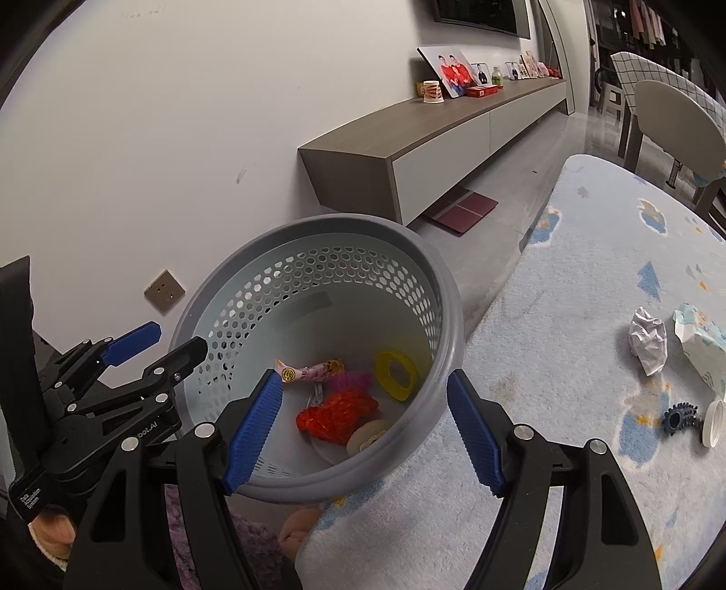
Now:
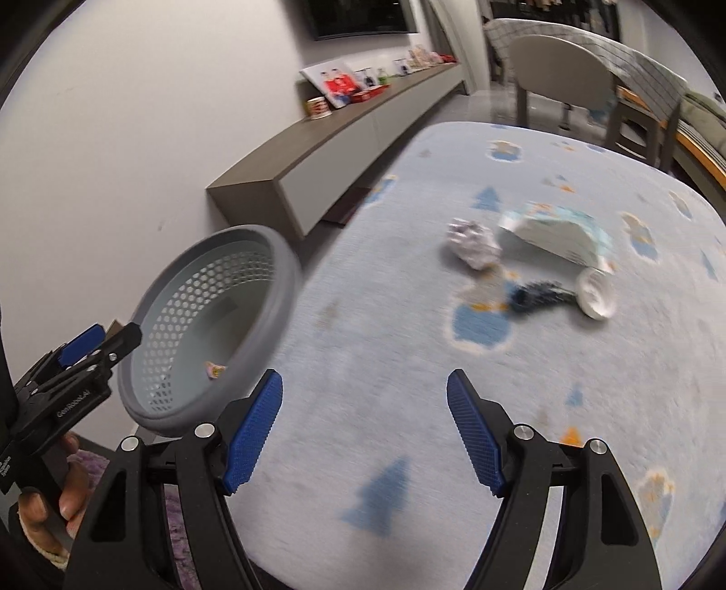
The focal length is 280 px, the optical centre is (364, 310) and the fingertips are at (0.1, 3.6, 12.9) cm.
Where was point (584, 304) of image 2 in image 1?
[707, 433]
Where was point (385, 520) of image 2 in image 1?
out of view
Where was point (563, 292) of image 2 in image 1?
[697, 417]
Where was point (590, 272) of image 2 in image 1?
[717, 402]
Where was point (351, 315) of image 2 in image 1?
[530, 402]
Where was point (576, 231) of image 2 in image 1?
[721, 358]
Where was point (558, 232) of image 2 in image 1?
[709, 353]
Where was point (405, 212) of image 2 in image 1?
[580, 269]
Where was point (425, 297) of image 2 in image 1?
[602, 396]
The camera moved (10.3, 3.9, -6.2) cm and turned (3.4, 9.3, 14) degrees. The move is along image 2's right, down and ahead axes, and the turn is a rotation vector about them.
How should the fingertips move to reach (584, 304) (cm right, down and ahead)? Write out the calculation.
Same point in image 1: (707, 433)
Lens distortion: too large to triangulate
Depth by eye ≈ 16.7 cm
Right of the camera ≈ 17.1 cm
Down from the camera ≈ -0.4 cm
From the fingertips = (right, down, depth) − fingertips = (17.1, -0.4, 16.7) − (0.1, 3.6, 12.9) = (17.0, -4.0, 3.8) cm
Would the fingertips close on that exact spot? no
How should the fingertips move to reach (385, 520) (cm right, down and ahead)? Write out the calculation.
Same point in image 1: out of view, so can't triangulate
Depth by eye ≈ 12.9 cm
Right of the camera ≈ 1.2 cm
Down from the camera ≈ 12.3 cm
From the fingertips = (right, down, depth) − fingertips = (1.2, 12.3, 12.9) − (0.1, 3.6, 12.9) = (1.1, 8.7, 0.0) cm
Would the fingertips close on that exact spot? no
